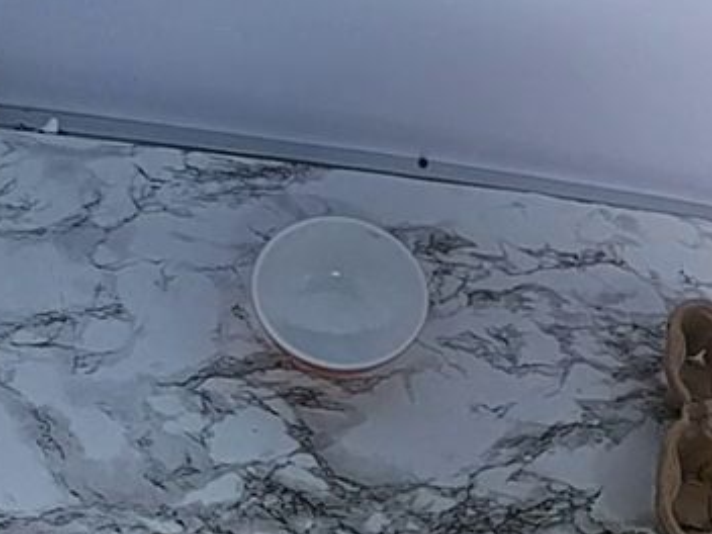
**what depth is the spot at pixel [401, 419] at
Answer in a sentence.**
In camera coordinates, the spot at pixel [401, 419] has a depth of 46.5cm.

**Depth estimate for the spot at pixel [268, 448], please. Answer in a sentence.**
The z-distance from the camera to the spot at pixel [268, 448] is 43.9cm.

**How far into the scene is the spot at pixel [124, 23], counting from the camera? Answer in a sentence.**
The distance from the camera to the spot at pixel [124, 23] comes out to 51.3cm.

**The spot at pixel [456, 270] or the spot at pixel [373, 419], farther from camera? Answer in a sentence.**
Of the spot at pixel [456, 270] and the spot at pixel [373, 419], the one with the larger depth is the spot at pixel [456, 270].

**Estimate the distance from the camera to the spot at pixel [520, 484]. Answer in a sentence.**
The spot at pixel [520, 484] sits 44.8cm from the camera.

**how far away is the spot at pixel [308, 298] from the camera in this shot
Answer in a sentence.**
The range from the camera to the spot at pixel [308, 298] is 48.0cm.

